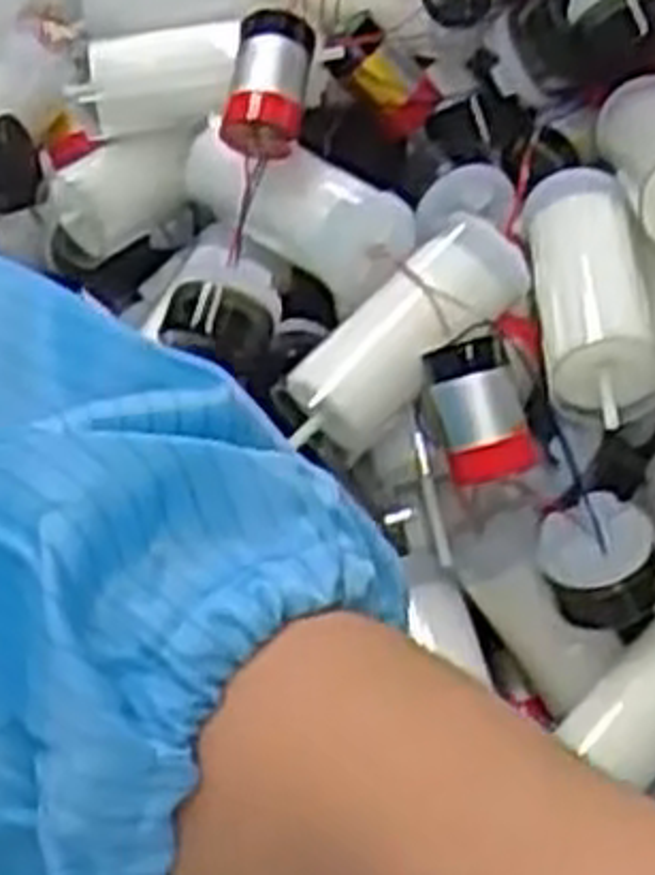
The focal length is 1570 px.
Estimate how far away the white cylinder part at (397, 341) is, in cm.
29.5
